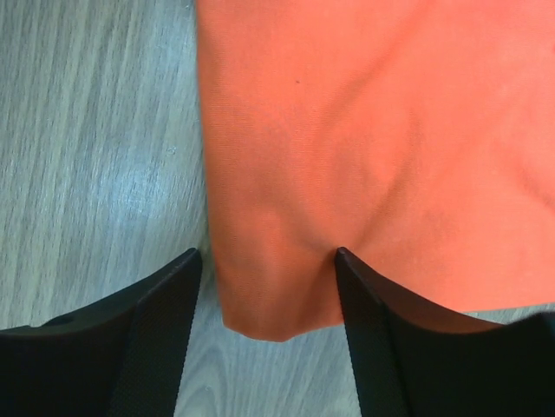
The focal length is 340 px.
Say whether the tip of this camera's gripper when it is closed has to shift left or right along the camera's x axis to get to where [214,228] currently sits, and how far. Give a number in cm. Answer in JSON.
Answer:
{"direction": "left", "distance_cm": 2.1}

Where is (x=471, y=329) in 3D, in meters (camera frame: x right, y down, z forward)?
(0.034, 0.021, 0.060)

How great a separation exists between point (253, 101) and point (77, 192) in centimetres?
8.5

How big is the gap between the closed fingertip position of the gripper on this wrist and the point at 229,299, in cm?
2.5

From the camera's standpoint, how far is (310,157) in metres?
0.136

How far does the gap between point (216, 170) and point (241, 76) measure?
1.47 inches

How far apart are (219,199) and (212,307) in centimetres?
5.4

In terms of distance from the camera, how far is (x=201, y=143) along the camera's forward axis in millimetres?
145

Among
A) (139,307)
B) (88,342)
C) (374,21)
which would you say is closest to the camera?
(88,342)

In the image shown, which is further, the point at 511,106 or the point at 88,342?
the point at 511,106

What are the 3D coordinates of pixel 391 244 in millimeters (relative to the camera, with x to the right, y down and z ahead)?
(49, 15, 148)

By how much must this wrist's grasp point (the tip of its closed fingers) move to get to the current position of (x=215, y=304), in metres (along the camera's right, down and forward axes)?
(-0.024, 0.024, 0.010)

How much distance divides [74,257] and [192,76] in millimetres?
94

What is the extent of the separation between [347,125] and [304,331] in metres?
0.091

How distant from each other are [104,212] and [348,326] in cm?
11.2

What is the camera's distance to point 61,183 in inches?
5.63

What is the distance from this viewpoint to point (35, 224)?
0.145m

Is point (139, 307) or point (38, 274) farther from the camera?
point (38, 274)

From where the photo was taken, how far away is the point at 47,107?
0.137 m

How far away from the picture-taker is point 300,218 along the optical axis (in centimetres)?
14.0

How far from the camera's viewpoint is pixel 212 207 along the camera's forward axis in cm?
14.2

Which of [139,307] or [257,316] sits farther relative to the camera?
[257,316]

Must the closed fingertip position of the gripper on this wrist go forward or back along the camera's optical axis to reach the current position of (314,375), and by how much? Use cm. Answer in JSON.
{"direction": "forward", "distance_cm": 2.1}

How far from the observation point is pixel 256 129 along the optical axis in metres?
0.132

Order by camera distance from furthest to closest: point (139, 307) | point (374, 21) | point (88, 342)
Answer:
point (374, 21), point (139, 307), point (88, 342)

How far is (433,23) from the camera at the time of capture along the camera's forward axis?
0.439 ft

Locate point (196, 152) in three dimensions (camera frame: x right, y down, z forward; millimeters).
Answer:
(-36, -25, 145)
